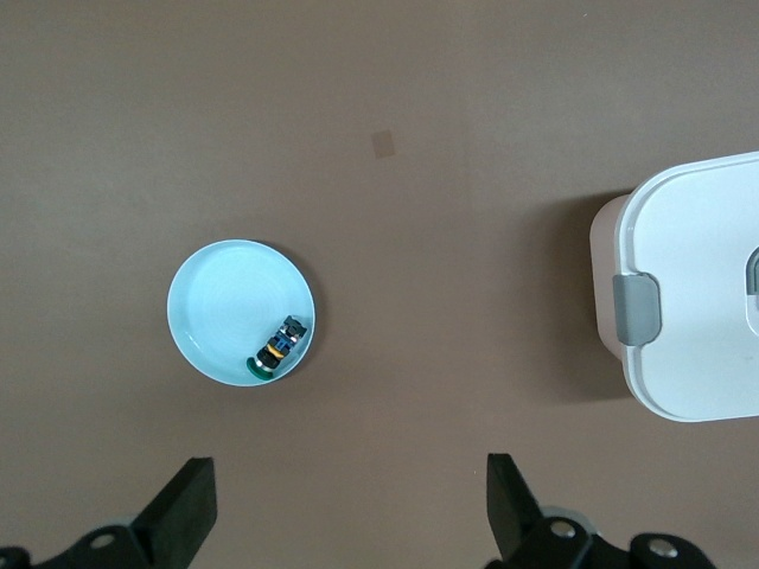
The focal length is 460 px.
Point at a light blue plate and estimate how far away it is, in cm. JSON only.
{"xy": [233, 293], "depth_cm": 58.0}
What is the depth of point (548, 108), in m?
0.53
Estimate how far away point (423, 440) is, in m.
0.60
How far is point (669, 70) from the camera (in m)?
0.51
